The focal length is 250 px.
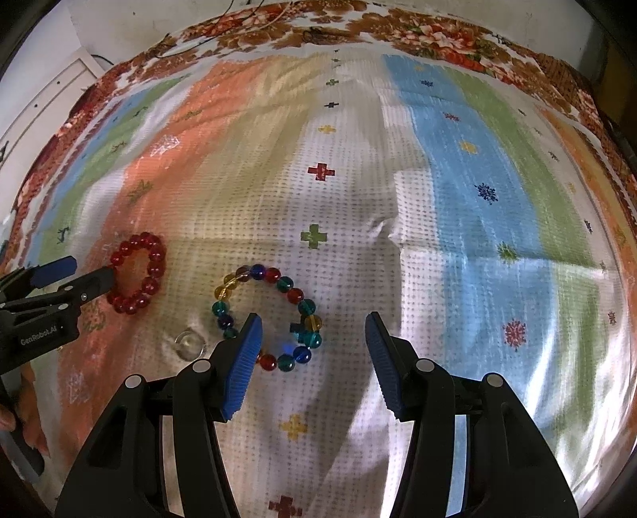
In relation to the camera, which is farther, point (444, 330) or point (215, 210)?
point (215, 210)

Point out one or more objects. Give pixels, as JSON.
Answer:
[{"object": "multicoloured bead bracelet", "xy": [266, 316]}, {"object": "red bead bracelet", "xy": [137, 273]}, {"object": "silver ring", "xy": [190, 342]}]

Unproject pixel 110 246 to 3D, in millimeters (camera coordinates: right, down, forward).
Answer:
(-199, -14, 172)

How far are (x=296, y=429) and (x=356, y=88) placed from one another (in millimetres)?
333

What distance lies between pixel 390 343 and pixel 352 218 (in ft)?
0.296

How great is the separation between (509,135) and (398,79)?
0.172 m

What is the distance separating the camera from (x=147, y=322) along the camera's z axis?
0.140 m

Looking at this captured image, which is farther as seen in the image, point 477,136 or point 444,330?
point 477,136

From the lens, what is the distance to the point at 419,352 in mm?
122

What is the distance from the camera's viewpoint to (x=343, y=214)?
15.9 centimetres

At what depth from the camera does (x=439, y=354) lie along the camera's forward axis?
120 mm

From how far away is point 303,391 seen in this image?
0.118 metres

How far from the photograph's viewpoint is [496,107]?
0.244m

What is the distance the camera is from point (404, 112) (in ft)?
0.700

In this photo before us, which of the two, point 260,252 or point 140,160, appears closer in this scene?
point 260,252

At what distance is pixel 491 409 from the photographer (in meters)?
0.050

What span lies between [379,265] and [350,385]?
0.071 meters

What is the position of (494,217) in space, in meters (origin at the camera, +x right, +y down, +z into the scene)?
(0.139, -0.034, 0.155)
